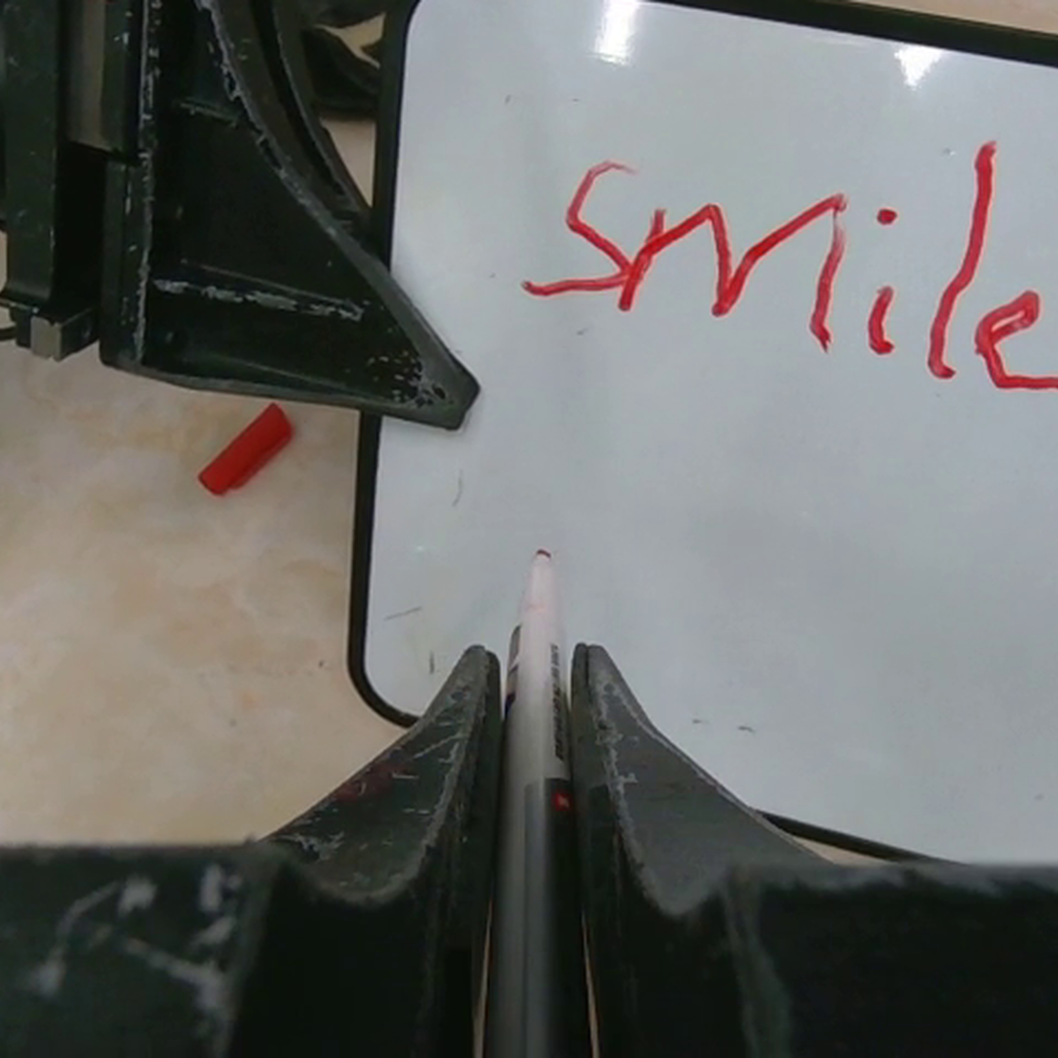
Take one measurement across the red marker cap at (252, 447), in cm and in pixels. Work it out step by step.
Real size ≈ 4.0 cm
Opposite edges: (208, 491), (284, 417)
Size in pixels = √((284 - 208)² + (491 - 417)²) = 106 px
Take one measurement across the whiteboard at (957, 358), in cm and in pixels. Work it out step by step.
Real size ≈ 20.1 cm
Opposite edges: (883, 841), (1004, 59)
Size in pixels = √((1004 - 883)² + (841 - 59)²) = 791 px
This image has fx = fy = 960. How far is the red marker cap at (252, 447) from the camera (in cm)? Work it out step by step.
Depth = focal length × real size / size in pixels = 960 × 4.0 / 106 = 36.2 cm
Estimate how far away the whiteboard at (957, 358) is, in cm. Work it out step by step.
Depth = focal length × real size / size in pixels = 960 × 20.1 / 791 = 24.4 cm
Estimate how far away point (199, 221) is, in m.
0.217
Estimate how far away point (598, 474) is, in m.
0.254
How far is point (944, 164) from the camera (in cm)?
20.2
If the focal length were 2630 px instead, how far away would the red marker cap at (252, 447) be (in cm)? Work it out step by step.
Depth = focal length × real size / size in pixels = 2630 × 4.0 / 106 = 99.2 cm
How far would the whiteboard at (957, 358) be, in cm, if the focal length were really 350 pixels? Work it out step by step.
Depth = focal length × real size / size in pixels = 350 × 20.1 / 791 = 8.9 cm
